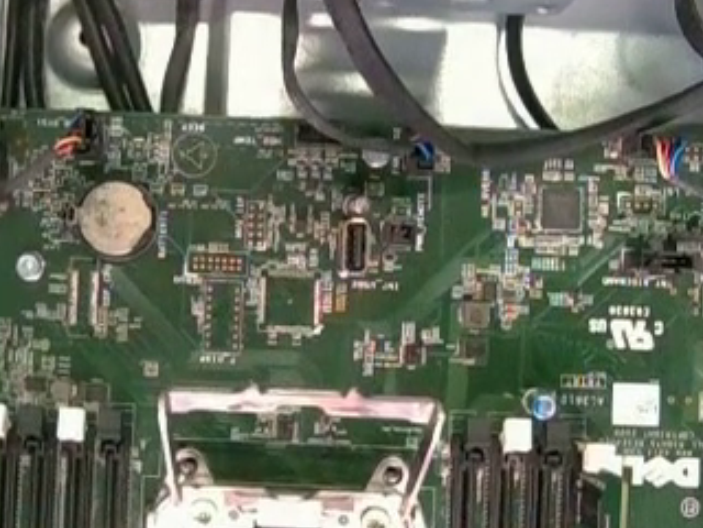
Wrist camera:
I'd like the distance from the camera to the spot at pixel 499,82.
26.3 centimeters.
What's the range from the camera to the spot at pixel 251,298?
24.1 centimeters.
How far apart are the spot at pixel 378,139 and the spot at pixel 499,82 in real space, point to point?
4.6 centimeters.
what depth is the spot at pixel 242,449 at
23.9 centimeters.
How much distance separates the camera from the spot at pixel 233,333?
24.0 centimeters.
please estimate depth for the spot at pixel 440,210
24.7 centimeters.
